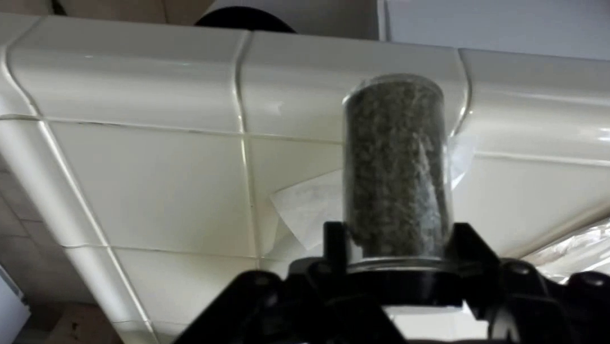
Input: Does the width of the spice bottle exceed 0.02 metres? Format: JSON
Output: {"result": true}
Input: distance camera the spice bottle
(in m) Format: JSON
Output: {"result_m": 0.139}
